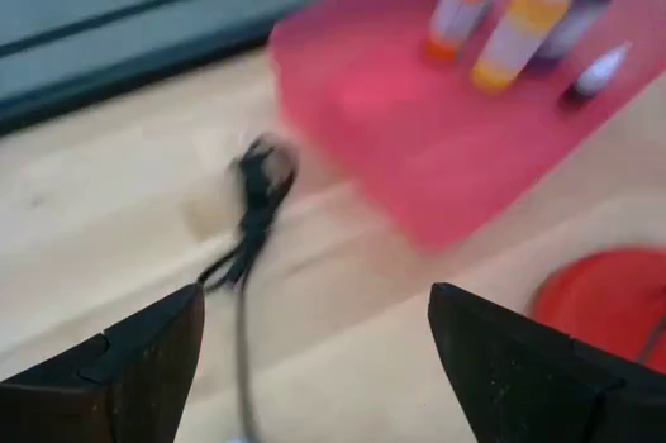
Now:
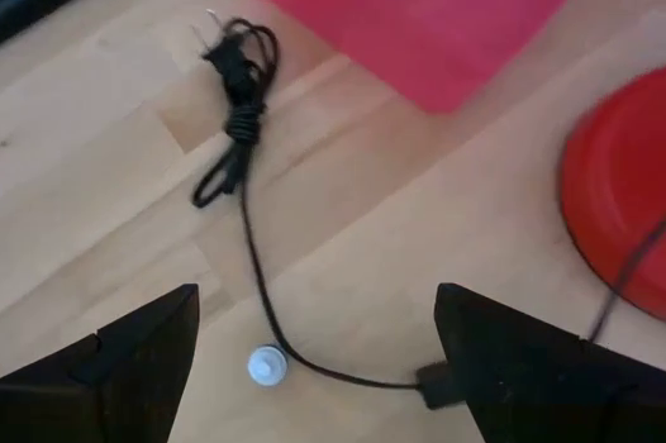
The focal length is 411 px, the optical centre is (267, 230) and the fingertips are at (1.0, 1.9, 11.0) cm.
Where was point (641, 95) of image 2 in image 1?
[602, 265]
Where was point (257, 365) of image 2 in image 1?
out of view
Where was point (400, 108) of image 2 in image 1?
[396, 238]
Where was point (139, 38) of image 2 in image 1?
[179, 137]
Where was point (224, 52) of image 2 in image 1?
[251, 162]
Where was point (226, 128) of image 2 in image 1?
[239, 226]
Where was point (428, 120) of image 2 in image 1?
[419, 254]
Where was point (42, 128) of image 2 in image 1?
[75, 195]
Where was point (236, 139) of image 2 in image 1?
[246, 237]
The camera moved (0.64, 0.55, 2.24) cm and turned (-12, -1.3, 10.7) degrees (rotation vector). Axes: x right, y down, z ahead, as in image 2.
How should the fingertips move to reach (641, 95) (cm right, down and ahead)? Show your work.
In image 1: (602, 265)
Lens distortion: small
With the camera's turn undone = (602, 265) rotated by (12, 1.3, -10.7) degrees = (617, 112)
Shift in x = 617 - 641 = -24 px
Pixels from centre = 617 - 267 = 350 px
Depth = (focal length × move right - pixels from centre × move ahead) / shift = (411 × 0.64 - 350 × 2.24) / (-24) = (263.04 - 784) / (-24) = -520.96 / (-24) = 21.7 cm
Right of the camera ≈ 20.0 cm
Down from the camera ≈ -7.2 cm
From the fingertips = (right, down, depth) - fingertips = (20.0, -7.2, 21.7) - (1.0, 1.9, 11.0) = (19.0, -9.1, 10.7) cm
Would closing now pinch that exact spot? no
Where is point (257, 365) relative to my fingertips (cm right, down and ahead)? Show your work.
In image 1: out of view, so can't triangulate
Depth ≈ 20.5 cm
Right of the camera = (x - centre x) × depth / focal length = (257 - 267) × 20.5 / 411 = -0.5 cm
Down from the camera = (y - centre y) × depth / focal length = (365 - 230) × 20.5 / 411 = 6.7 cm
From the fingertips = (right, down, depth) - fingertips = (-0.5, 6.7, 20.5) - (1.0, 1.9, 11.0) = (-1.5, 4.8, 9.5) cm
Would closing now pinch that exact spot? no
